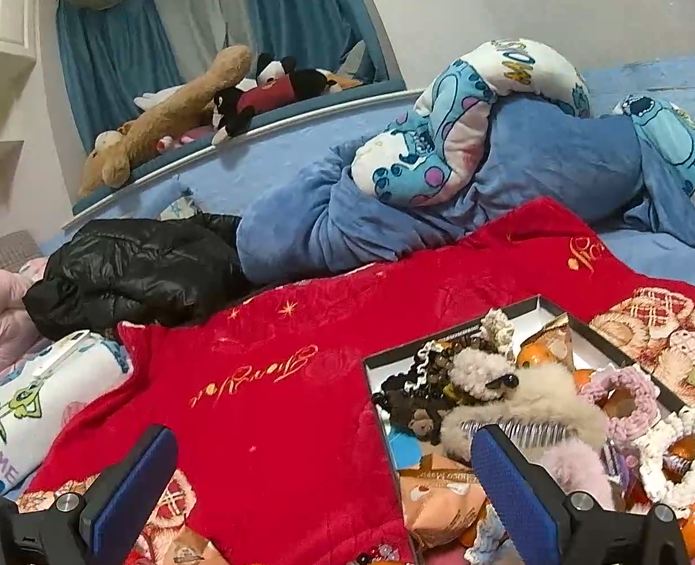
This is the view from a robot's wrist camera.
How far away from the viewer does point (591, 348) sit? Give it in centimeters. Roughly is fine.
Approx. 26 cm

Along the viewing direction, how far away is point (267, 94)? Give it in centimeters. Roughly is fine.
Approx. 112 cm

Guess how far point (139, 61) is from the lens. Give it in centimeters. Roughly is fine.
Approx. 150 cm

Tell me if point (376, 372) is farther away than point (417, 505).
Yes

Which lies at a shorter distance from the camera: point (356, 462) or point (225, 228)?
Point (356, 462)

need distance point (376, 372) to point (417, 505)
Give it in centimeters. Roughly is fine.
Approx. 19 cm

